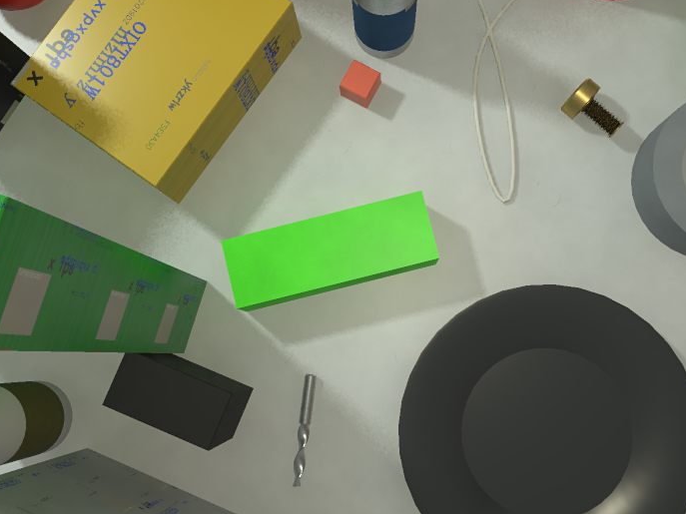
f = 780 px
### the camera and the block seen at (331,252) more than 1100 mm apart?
nope

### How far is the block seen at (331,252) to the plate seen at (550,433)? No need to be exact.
207 mm

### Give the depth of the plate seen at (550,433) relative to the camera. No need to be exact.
561 mm

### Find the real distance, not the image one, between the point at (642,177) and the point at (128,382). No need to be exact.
385 mm

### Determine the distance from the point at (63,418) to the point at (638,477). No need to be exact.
417 mm

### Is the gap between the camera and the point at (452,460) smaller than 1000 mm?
yep

